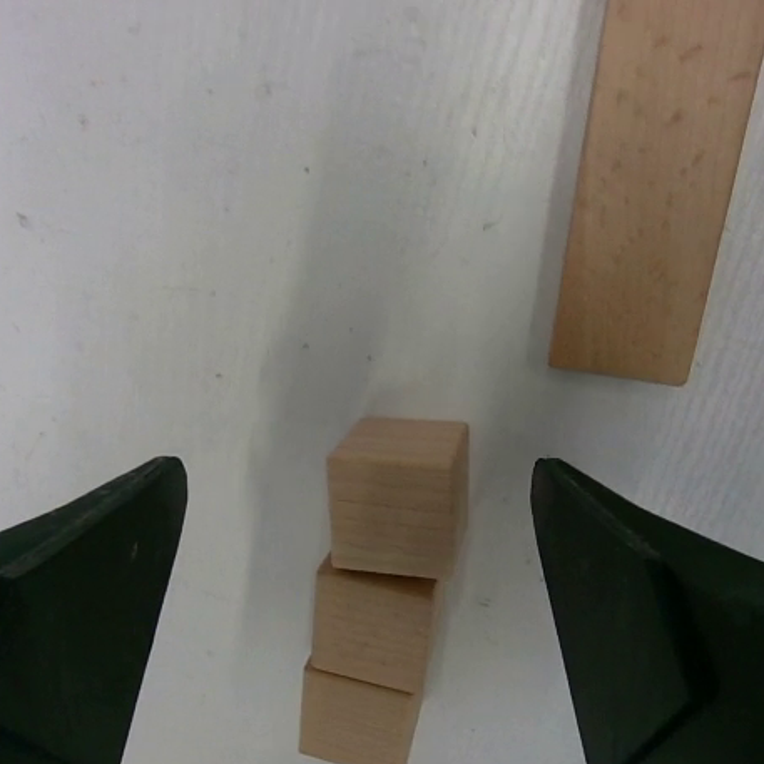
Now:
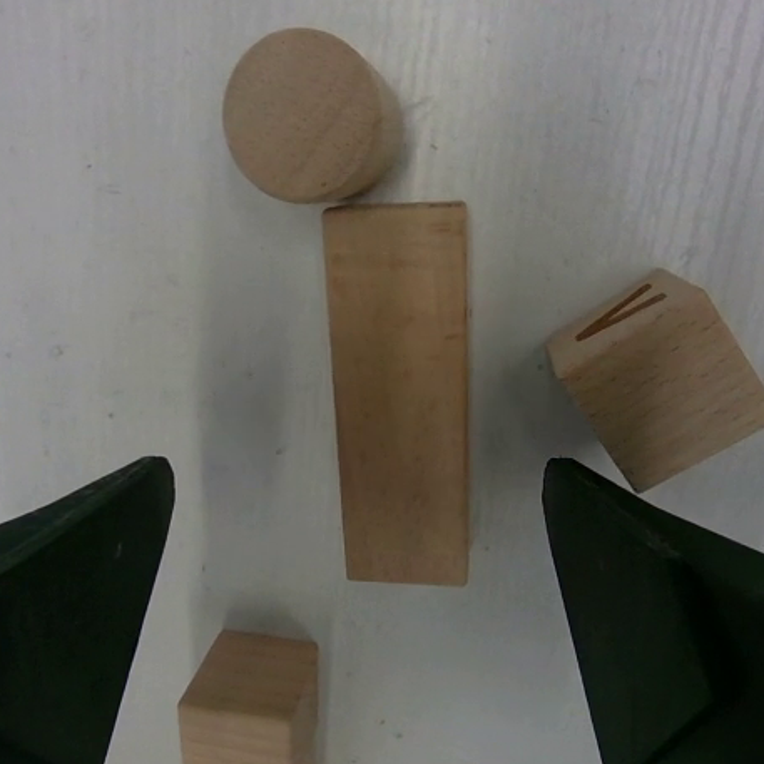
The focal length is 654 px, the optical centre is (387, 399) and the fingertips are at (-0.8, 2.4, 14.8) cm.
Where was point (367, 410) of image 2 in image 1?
[618, 160]
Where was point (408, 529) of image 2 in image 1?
[635, 308]
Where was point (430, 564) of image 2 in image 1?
[651, 355]
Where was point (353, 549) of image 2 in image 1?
[566, 325]
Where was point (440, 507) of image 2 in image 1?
[677, 284]
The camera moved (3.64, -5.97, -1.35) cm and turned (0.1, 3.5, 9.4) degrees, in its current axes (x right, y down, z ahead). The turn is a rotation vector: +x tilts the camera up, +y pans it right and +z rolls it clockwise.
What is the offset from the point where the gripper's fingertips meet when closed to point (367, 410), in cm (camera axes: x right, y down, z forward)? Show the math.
Same point in image 1: (618, 160)
Lens distortion: small
Corrected for the turn = (618, 160) rotated by (-0.1, -3.5, -9.4) degrees = (533, 135)
Disparity in y = 135 − 410 = -275 px
Pixels from centre = 135 − 399 = -264 px
Depth = (focal length × move down − pixels from centre × move ahead) ÷ disparity = (654 × (-5.97) − (-264) × (-1.35)) ÷ (-275) = (-3904.38 − 356.4) ÷ (-275) = -4260.78 ÷ (-275) = 15.5 cm
Right of the camera = (x − centre x) × depth ÷ focal length = (367 − 387) × 15.5 ÷ 654 = -0.5 cm
Down from the camera = (y − centre y) × depth ÷ focal length = (410 − 399) × 15.5 ÷ 654 = 0.3 cm
Offset = (right, down, depth) − fingertips = (-0.5, 0.3, 15.5) − (-0.8, 2.4, 14.8) = (0.3, -2.1, 0.7) cm
Between the fingers? no
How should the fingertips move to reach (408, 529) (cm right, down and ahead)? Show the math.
Same point in image 1: (635, 308)
Lens distortion: small
Corrected for the turn = (635, 308) rotated by (-0.1, -3.5, -9.4) degrees = (573, 276)
Disparity in y = 276 − 529 = -253 px
Pixels from centre = 276 − 399 = -123 px
Depth = (focal length × move down − pixels from centre × move ahead) ÷ disparity = (654 × (-5.97) − (-123) × (-1.35)) ÷ (-253) = (-3904.38 − 166.05) ÷ (-253) = -4070.43 ÷ (-253) = 16.1 cm
Right of the camera = (x − centre x) × depth ÷ focal length = (408 − 387) × 16.1 ÷ 654 = 0.5 cm
Down from the camera = (y − centre y) × depth ÷ focal length = (529 − 399) × 16.1 ÷ 654 = 3.2 cm
Offset = (right, down, depth) − fingertips = (0.5, 3.2, 16.1) − (-0.8, 2.4, 14.8) = (1.3, 0.8, 1.3) cm
Between the fingers? maybe
